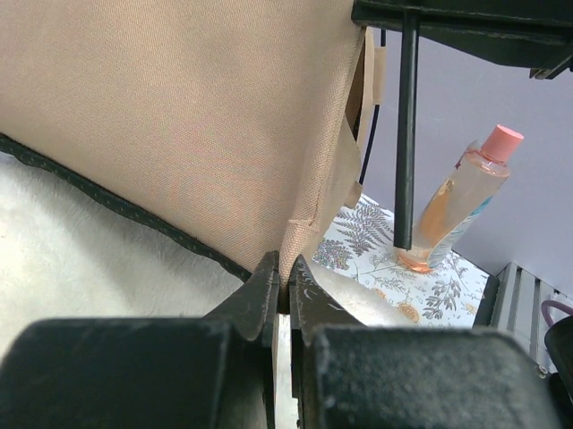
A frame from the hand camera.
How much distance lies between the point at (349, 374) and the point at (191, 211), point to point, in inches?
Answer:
6 inches
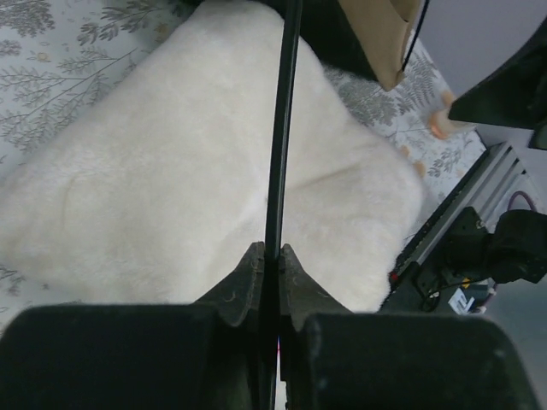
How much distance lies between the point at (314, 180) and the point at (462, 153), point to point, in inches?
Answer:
16 inches
